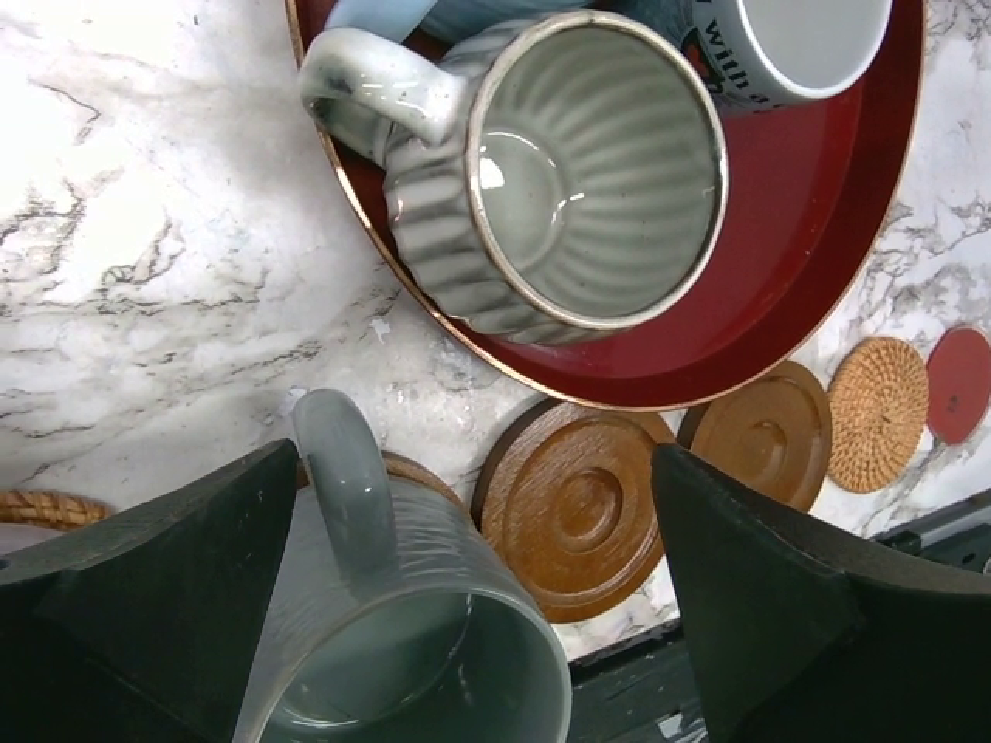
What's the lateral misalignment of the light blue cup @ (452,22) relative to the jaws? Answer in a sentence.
The sideways correction needed to align the end effector with the light blue cup @ (452,22) is 0.8 centimeters left.
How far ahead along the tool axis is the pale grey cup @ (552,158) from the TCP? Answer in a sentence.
The approach-axis offset between the TCP and the pale grey cup @ (552,158) is 13.7 centimeters.
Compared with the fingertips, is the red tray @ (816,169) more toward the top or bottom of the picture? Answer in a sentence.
The red tray @ (816,169) is nearer the top of the picture than the fingertips.
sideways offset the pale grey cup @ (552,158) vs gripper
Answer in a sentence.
The off-center distance of the pale grey cup @ (552,158) from the gripper centerline is 2.7 centimeters right.
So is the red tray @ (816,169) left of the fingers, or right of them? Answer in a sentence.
To reach the red tray, the hand has to go right.
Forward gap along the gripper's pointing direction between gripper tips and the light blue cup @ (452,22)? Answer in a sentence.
Projected onto the approach axis, the distance from the fingertips to the light blue cup @ (452,22) comes to 13.0 centimeters.
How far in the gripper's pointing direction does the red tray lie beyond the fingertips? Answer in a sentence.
The forward distance from the fingertips along the approach axis to the red tray is 20.2 centimeters.
